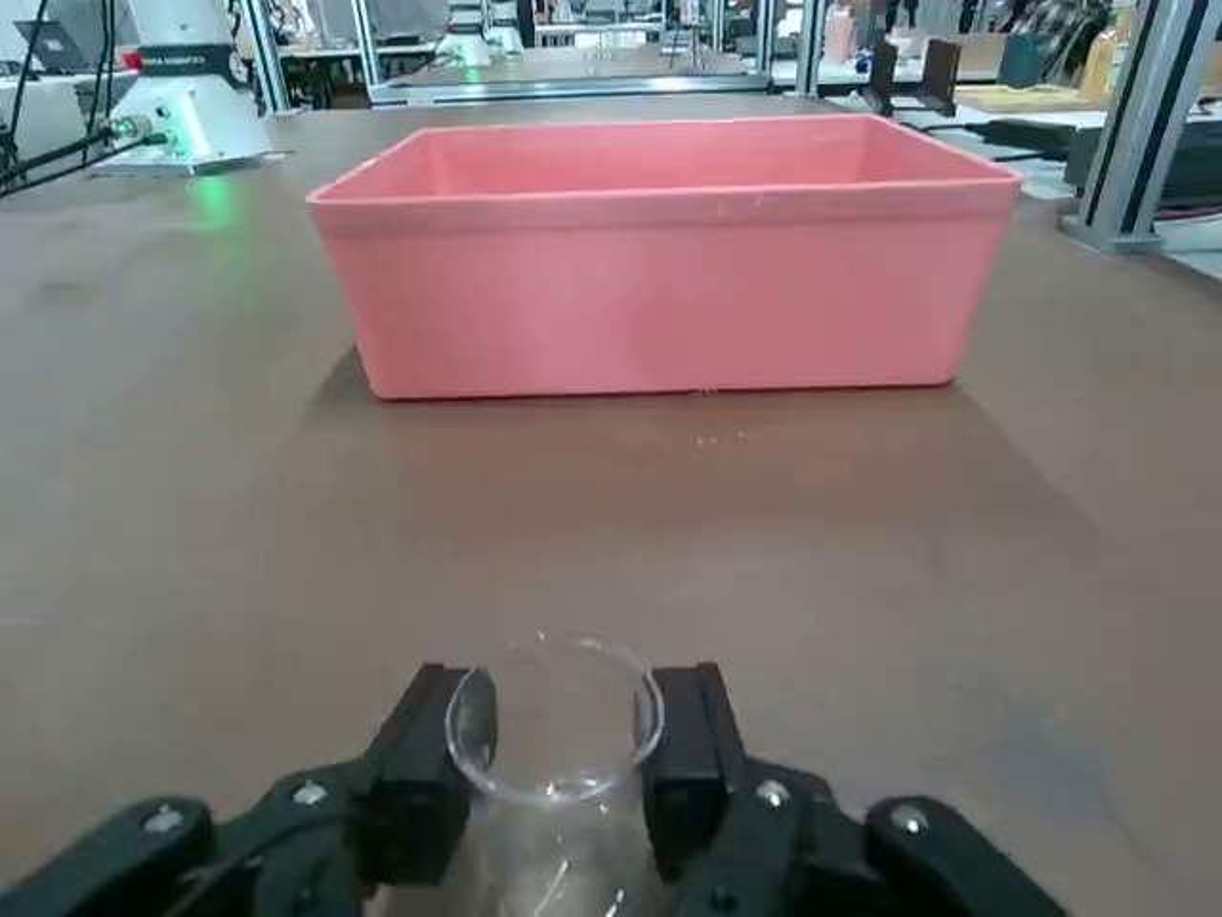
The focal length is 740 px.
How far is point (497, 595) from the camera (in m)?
0.252
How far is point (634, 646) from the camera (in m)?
0.229
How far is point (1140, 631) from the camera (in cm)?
22.7
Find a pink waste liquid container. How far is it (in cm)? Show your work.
Location: (659, 285)
Endpoints: (332, 265), (997, 247)
Size in pixels = √((997 - 332)² + (265 - 247)²) = 665 px
Real size ≈ 30.1 cm
Distance from the camera = focal length · real size / size in pixels = 740 · 30.1 / 665 = 33.5 cm
